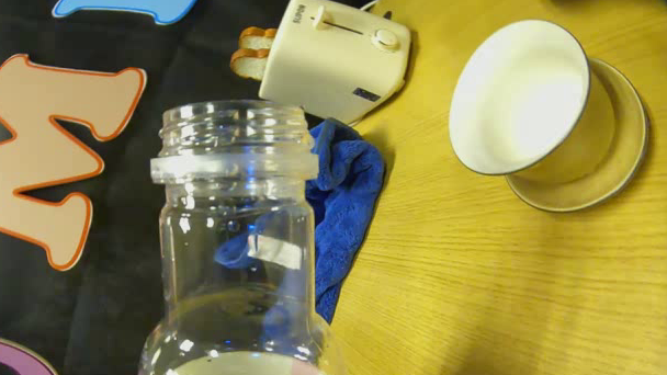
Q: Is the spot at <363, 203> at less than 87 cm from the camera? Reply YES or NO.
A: YES.
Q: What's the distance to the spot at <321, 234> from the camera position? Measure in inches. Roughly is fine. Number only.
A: 15
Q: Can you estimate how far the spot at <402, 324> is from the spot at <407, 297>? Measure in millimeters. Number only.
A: 22
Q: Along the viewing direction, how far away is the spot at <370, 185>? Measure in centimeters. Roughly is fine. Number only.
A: 35
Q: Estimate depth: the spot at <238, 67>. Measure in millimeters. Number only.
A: 457
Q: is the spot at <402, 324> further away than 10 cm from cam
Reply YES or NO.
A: YES.
